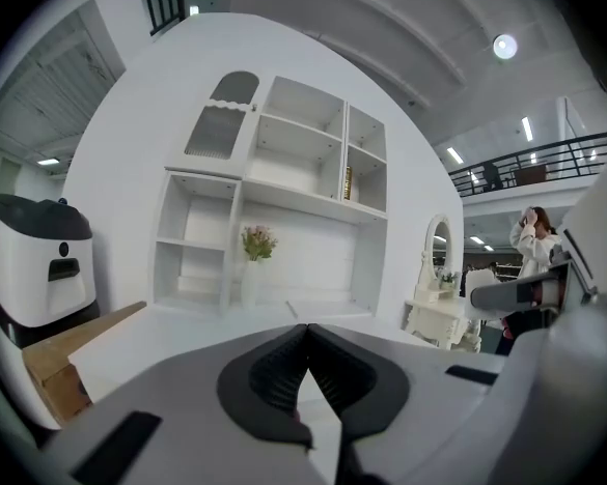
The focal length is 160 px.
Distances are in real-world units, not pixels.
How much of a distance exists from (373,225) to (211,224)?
2.751 feet

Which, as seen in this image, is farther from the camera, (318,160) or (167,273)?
(318,160)

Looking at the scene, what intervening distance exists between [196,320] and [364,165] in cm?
105.0

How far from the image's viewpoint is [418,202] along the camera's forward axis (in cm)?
115.7

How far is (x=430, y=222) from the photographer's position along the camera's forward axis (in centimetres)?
122.1

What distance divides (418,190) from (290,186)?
3.750 ft

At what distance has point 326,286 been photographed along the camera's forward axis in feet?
2.848

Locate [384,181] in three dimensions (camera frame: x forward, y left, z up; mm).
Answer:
(753, -427, 325)

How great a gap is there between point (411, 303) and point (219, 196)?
4.844ft

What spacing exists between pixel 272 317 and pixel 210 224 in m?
0.522

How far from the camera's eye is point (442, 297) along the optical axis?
1.146m

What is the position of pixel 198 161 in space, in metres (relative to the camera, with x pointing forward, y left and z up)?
(0.457, 0.364, 0.287)

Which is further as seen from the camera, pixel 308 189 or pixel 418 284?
pixel 418 284

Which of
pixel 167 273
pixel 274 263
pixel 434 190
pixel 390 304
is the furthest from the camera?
pixel 434 190

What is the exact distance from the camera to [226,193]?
623 mm

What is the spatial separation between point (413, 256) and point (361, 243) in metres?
0.605

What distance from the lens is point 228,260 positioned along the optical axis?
20.12 inches

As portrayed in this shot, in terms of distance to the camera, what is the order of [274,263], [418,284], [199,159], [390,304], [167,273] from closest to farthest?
[199,159]
[167,273]
[274,263]
[390,304]
[418,284]

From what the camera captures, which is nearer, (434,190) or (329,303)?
(329,303)

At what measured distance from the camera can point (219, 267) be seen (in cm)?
70.4

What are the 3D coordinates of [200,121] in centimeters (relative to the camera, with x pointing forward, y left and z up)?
(46.1, 39.6, 47.3)

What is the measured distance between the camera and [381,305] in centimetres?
98.9

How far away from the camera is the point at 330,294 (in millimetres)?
862
